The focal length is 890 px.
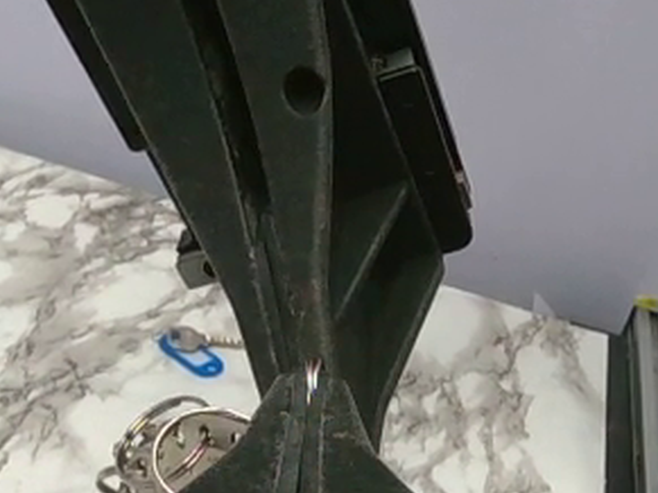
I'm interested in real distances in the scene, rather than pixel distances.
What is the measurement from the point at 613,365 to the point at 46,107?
1.730 feet

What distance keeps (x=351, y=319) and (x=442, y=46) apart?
53.1 centimetres

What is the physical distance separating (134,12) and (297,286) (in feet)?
0.199

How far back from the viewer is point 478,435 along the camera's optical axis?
21.40 inches

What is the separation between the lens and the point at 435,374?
1.940 ft

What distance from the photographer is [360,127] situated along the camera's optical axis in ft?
0.632

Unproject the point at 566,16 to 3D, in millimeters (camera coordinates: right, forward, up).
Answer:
(172, 643, 165)

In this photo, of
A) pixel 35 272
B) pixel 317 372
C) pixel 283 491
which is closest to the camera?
pixel 283 491

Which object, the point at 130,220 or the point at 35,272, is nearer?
the point at 35,272

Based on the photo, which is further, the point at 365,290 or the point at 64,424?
the point at 64,424

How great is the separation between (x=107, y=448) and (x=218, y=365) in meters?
0.100

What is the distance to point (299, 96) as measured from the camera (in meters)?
0.172

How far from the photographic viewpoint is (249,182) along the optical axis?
17.7cm

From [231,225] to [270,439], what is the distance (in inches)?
2.65

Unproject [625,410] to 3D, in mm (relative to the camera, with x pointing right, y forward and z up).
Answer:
(204, 599, -113)

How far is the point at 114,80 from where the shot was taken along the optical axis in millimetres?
191

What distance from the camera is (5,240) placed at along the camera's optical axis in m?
0.636

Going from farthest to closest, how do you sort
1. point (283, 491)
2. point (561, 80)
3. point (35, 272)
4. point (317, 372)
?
point (561, 80) > point (35, 272) > point (317, 372) > point (283, 491)

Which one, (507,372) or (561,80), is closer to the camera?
(507,372)

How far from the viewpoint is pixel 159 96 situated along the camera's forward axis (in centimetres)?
17.5

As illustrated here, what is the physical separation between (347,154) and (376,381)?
0.162 feet

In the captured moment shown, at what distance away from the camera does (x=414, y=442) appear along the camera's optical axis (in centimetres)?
52.6

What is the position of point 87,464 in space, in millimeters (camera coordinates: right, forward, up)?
(-127, 461, -114)
